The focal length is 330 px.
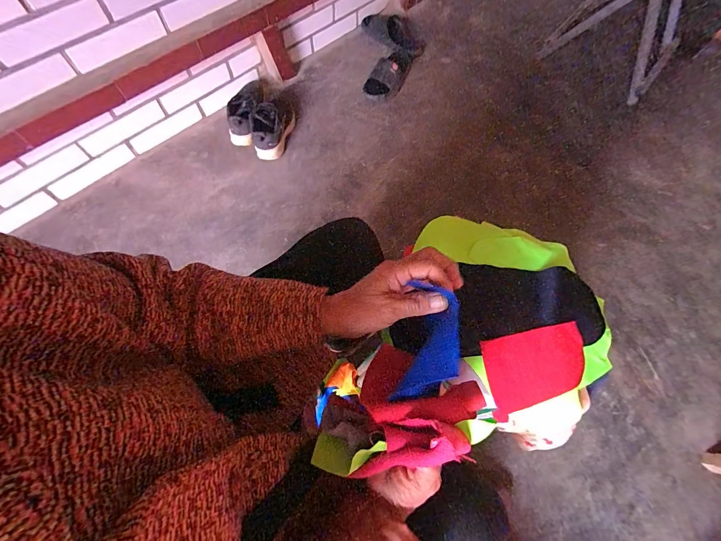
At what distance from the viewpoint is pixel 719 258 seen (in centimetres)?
103.9

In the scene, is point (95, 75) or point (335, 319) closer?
point (335, 319)

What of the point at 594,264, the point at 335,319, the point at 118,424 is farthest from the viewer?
the point at 594,264

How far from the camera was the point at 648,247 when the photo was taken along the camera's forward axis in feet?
3.408

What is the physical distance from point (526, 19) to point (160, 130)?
1.459 m

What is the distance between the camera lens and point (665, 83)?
1252 millimetres

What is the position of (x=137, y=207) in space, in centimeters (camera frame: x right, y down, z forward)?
(-66.4, -18.7, 99.0)

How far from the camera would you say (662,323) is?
0.940 m

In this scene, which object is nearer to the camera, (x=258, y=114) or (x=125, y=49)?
(x=125, y=49)

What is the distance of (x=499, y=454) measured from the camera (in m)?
0.775

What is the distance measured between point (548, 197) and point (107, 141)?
134.3 centimetres

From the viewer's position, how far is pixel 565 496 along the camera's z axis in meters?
0.760

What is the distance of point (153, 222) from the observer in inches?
38.38

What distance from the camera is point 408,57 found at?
126.2 cm

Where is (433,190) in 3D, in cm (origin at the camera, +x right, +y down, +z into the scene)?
(23.1, -25.3, 105.2)

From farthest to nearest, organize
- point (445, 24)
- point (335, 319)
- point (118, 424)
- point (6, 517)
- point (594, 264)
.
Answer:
1. point (445, 24)
2. point (594, 264)
3. point (335, 319)
4. point (118, 424)
5. point (6, 517)

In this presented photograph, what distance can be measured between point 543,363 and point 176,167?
1122 millimetres

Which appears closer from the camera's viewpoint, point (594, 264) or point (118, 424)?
point (118, 424)

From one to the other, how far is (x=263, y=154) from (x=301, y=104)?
0.958ft

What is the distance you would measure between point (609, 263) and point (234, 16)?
4.331 feet

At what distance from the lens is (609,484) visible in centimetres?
77.4

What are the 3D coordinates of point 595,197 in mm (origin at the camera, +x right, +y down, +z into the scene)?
(773, -242, 1095)

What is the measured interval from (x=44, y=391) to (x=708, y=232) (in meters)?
1.592
